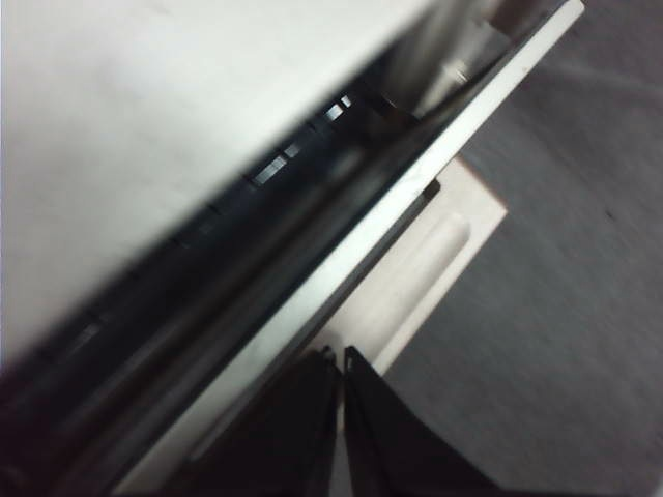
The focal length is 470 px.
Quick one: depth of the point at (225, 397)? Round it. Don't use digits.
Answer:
four inches
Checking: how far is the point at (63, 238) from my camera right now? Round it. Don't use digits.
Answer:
four inches
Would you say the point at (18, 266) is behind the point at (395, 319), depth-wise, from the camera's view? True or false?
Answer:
false
